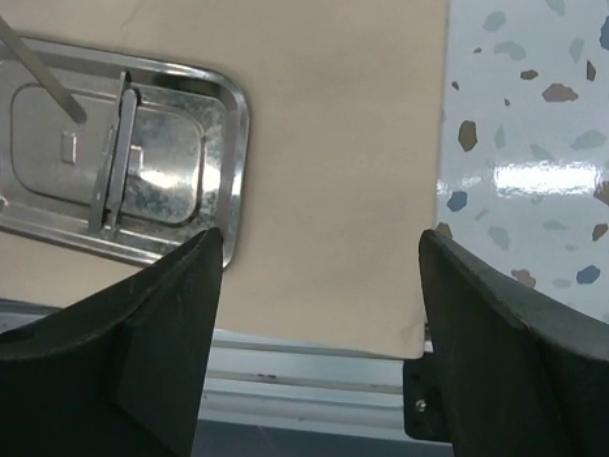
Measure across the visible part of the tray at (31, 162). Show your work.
Real span ~ 16.5 cm
Edges: (81, 250), (115, 53)
Span in the image = sqrt((115 - 81)**2 + (250 - 53)**2) = 200 px
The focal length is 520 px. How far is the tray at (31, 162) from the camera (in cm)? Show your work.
Distance = focal length * real span / span in the image = 520 * 16.5 / 200 = 42.9 cm
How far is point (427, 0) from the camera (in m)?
0.33
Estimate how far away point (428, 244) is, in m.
0.14
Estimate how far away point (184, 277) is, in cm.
10.9
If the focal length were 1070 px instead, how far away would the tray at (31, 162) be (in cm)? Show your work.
Distance = focal length * real span / span in the image = 1070 * 16.5 / 200 = 88.3 cm
